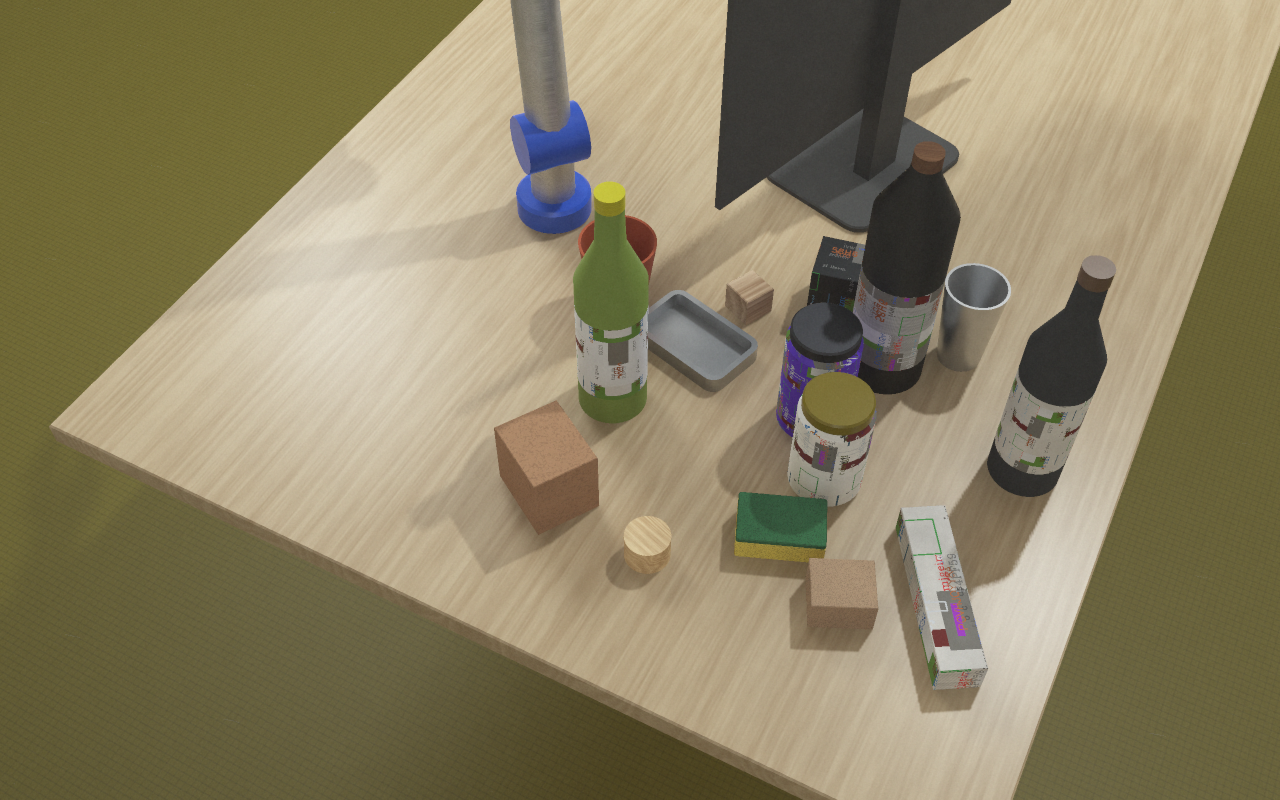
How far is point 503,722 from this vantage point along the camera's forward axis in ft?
6.698

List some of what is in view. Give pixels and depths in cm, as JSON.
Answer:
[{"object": "box", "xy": [547, 466], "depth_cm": 132.5}]

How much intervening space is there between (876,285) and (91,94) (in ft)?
7.415

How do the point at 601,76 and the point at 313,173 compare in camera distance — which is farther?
the point at 601,76

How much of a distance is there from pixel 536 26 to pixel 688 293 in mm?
345

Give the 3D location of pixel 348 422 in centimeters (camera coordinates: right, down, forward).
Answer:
(-31.9, 2.5, 146.6)

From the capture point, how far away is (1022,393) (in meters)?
1.313

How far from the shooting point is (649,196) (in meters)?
1.701

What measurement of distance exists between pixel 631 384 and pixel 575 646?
0.292m

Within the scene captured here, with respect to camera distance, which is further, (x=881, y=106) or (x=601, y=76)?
(x=601, y=76)

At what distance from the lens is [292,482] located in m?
1.414

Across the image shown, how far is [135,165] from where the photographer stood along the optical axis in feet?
9.352

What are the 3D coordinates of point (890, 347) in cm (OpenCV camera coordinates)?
(26.8, -5.6, 143.5)

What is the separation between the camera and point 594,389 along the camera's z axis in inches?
56.30

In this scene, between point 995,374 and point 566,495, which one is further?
point 995,374

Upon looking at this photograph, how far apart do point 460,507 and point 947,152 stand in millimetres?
808

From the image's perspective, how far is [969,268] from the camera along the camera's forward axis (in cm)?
146.9

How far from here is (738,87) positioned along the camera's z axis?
4.617 feet
